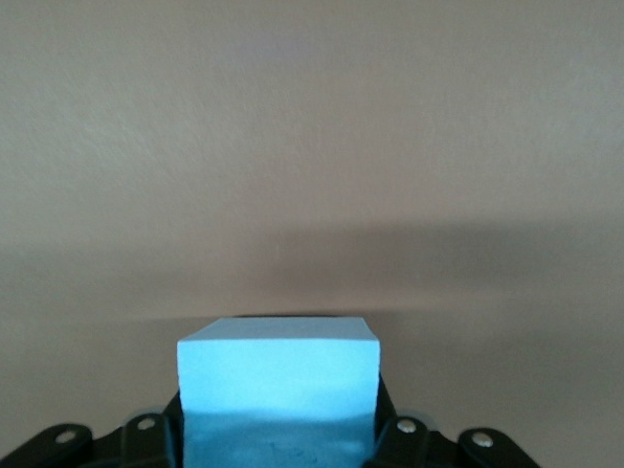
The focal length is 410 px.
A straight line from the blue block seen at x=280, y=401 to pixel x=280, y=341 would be two centimetres long.
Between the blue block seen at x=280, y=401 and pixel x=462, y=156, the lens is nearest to the blue block seen at x=280, y=401.
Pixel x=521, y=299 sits nineteen centimetres from the camera.
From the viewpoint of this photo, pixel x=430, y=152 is eighteen centimetres away.
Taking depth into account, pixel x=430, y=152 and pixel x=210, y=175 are ten centimetres apart.
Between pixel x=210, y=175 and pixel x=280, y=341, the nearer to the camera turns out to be pixel x=280, y=341.
